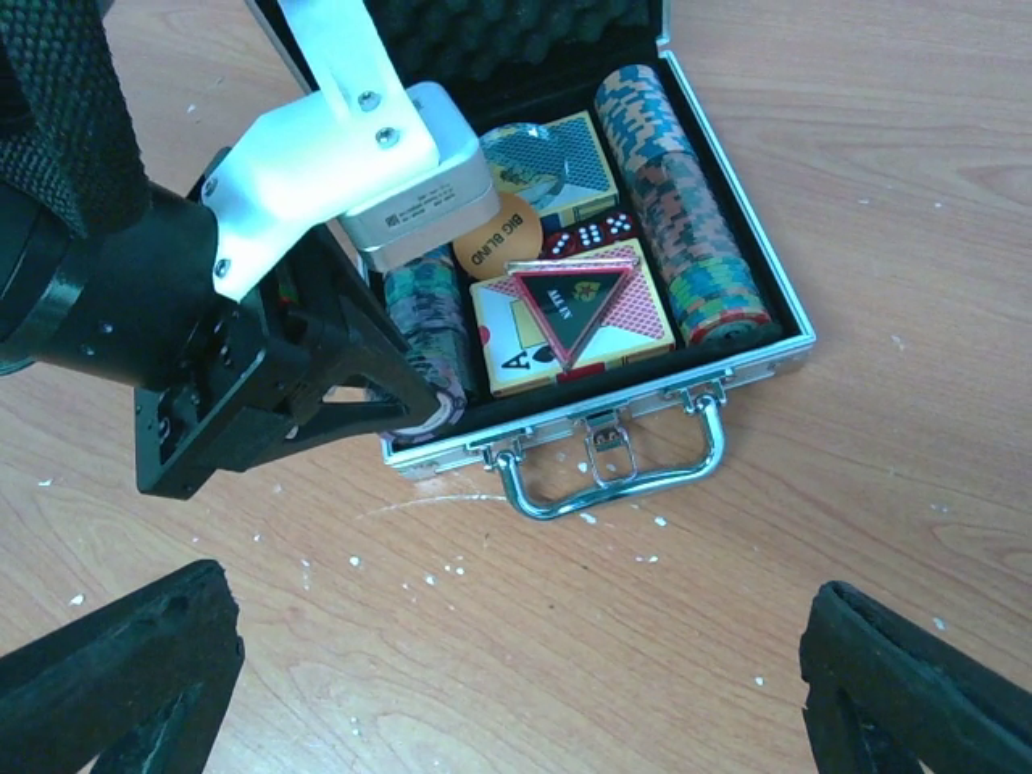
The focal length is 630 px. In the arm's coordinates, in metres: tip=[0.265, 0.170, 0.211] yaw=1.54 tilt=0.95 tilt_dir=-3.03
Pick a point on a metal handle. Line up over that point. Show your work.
Metal handle: at (650, 482)
Where the gripper would land: (618, 659)
Offset right in the image ≈ 0.021 m
Offset up in the image ≈ 0.075 m
Image right, in the arm's axes = (cos(yaw), sin(yaw)) = (cos(1.54), sin(1.54)) = (0.031, 1.000)
Image up, in the arm's axes = (-sin(yaw), cos(yaw)) = (-1.000, 0.031)
Move = offset right × image right + offset up × image up = 0.021 × (0.031, 1.000) + 0.075 × (-1.000, 0.031) = (-0.074, 0.023) m
Goal = tip + move = (0.265, 0.170) + (-0.074, 0.023) = (0.191, 0.193) m
Length of the move = √((-0.074)² + 0.023²) = 0.077 m
Lined up before moving (within 0.02 m)? 0.077 ≥ 0.02, so no
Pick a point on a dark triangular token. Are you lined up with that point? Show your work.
Dark triangular token: at (568, 299)
Where the gripper would land: (618, 659)
Offset right in the image ≈ -0.011 m
Offset up in the image ≈ 0.163 m
Image right, in the arm's axes = (cos(yaw), sin(yaw)) = (cos(1.54), sin(1.54)) = (0.031, 1.000)
Image up, in the arm's axes = (-sin(yaw), cos(yaw)) = (-1.000, 0.031)
Move = offset right × image right + offset up × image up = -0.011 × (0.031, 1.000) + 0.163 × (-1.000, 0.031) = (-0.163, -0.006) m
Goal = tip + move = (0.265, 0.170) + (-0.163, -0.006) = (0.102, 0.164) m
Length of the move = √((-0.163)² + (-0.006)²) = 0.163 m
Lined up (within 0.02 m)? 0.163 ≥ 0.02, so no
